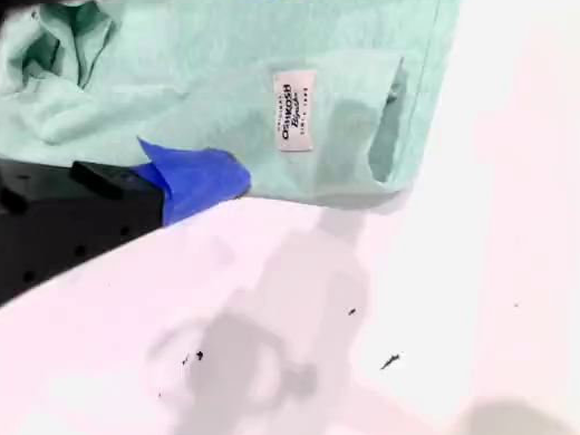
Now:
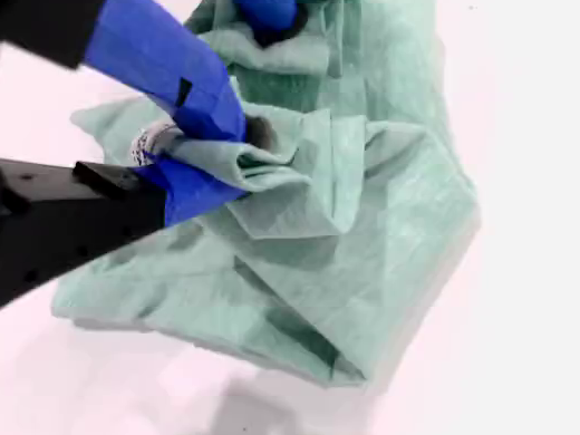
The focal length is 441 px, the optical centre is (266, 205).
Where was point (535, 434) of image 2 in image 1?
[326, 257]
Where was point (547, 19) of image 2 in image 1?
out of view
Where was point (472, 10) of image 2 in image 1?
out of view
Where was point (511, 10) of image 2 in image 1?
out of view
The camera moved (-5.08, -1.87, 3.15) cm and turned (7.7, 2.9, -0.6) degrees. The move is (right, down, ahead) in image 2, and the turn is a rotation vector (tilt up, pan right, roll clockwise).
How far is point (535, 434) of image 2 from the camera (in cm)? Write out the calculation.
In image 1: (326, 257)
Lens distortion: small
With the camera's turn undone = (326, 257) rotated by (-7.7, -2.9, 0.6) degrees = (304, 318)
Disparity in x = 304 − 535 = -231 px
Pixels from centre = 304 − 266 = 38 px
Depth = (focal length × move right − pixels from centre × move ahead) / disparity = (441 × (-5.08) − 38 × 3.15) / (-231) = (-2240.28 − 119.7) / (-231) = -2359.98 / (-231) = 10.2 cm
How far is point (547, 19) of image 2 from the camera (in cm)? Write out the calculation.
In image 1: out of view, so can't triangulate
Estimated depth ≈ 11.1 cm
